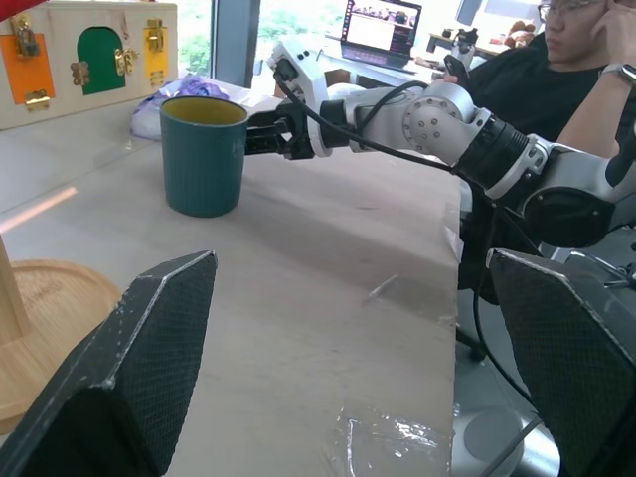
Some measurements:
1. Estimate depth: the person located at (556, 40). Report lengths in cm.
Its depth is about 85.4 cm.
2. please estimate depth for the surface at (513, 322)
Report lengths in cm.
Estimated at 8.6 cm.
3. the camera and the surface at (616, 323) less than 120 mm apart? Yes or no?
yes
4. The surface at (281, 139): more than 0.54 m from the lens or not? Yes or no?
no
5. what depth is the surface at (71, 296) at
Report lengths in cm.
25.3 cm, roughly.
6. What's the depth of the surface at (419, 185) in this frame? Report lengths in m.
0.532 m, roughly.
